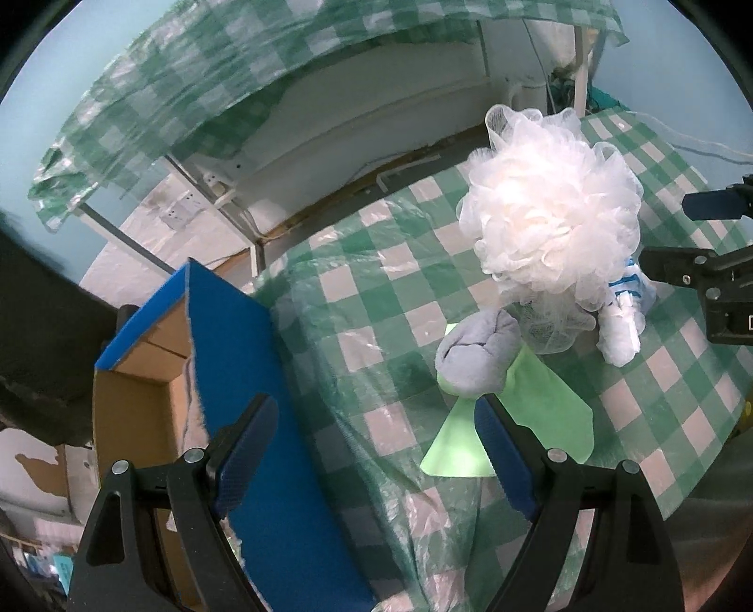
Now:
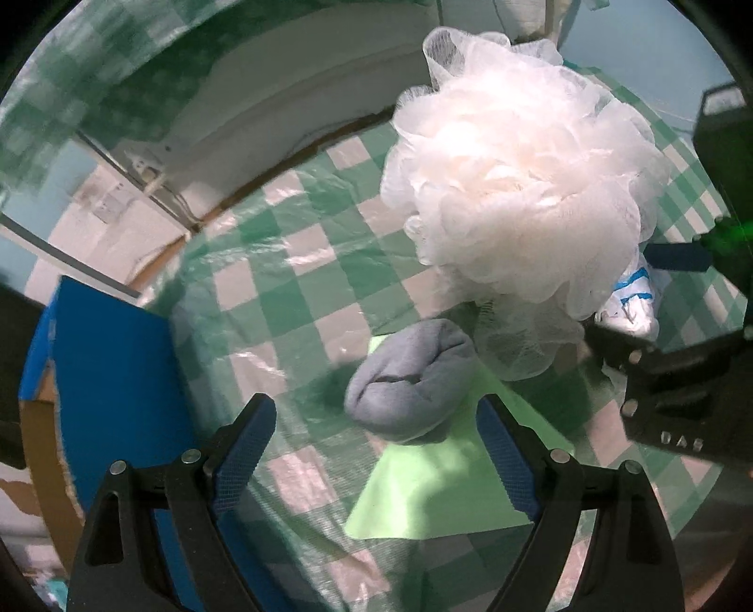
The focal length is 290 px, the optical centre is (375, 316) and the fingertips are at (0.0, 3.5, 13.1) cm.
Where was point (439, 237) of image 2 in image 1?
[497, 254]
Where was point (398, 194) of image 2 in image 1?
[471, 225]
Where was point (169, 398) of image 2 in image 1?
[274, 368]
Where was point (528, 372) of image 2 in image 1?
[557, 347]
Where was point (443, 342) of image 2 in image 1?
[498, 323]
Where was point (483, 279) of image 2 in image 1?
[525, 282]
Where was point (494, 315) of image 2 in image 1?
[533, 310]
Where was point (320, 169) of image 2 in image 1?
[404, 201]
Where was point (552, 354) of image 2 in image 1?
[574, 337]
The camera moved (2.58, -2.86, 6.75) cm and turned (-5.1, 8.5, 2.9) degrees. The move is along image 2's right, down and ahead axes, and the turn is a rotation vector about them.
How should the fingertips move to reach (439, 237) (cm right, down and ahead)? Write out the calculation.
Match in image 1: (497, 254)
Lens distortion: too large to triangulate
Depth by eye ≈ 12.2 cm
Right of the camera ≈ 2.8 cm
Down from the camera ≈ -3.5 cm
Offset = (right, down, depth) - fingertips = (2.8, -3.5, 12.2) - (0.0, 3.5, 13.1) = (2.8, -7.0, -0.9) cm
Between the fingers? no
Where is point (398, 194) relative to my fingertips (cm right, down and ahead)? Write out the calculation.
Match in image 1: (471, 225)
Lens distortion: too large to triangulate
Depth by eye ≈ 12.9 cm
Right of the camera ≈ 1.1 cm
Down from the camera ≈ -5.8 cm
Offset = (right, down, depth) - fingertips = (1.1, -5.8, 12.9) - (0.0, 3.5, 13.1) = (1.1, -9.3, -0.2) cm
Between the fingers? no
